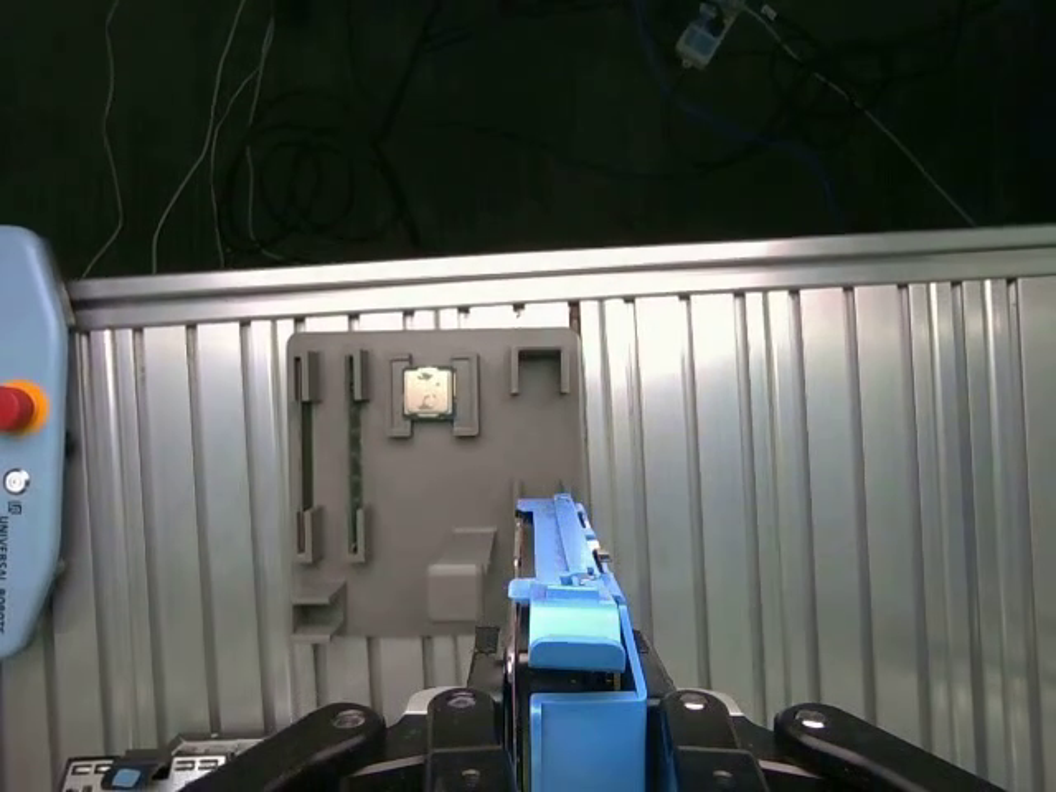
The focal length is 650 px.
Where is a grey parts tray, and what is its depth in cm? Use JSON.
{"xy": [423, 429], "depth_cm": 46.4}
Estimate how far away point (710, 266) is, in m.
0.47
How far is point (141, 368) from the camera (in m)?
0.47
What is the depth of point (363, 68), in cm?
131.4
